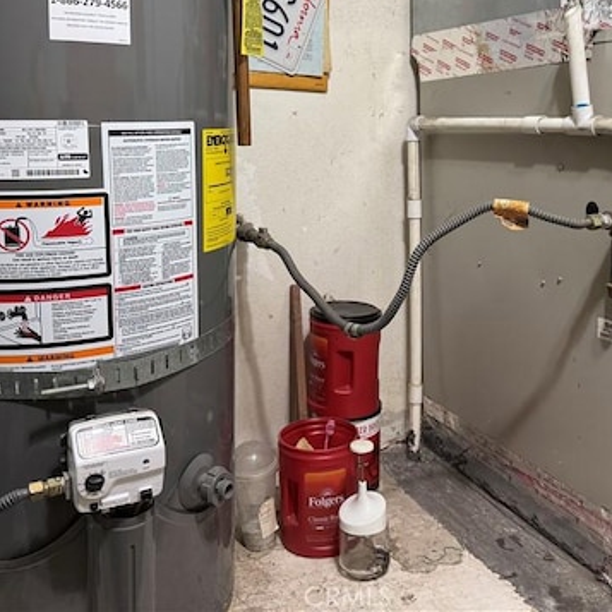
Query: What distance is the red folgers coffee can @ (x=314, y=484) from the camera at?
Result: about 1.5m
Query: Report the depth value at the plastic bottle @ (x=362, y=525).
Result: about 1.4m
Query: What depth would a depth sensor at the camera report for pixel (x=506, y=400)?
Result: about 1.7m
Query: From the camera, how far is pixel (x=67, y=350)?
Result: about 1.1m
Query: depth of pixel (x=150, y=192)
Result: about 1.2m
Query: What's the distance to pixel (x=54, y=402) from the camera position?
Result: about 1.1m
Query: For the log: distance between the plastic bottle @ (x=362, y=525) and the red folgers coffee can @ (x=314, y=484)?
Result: about 0.1m
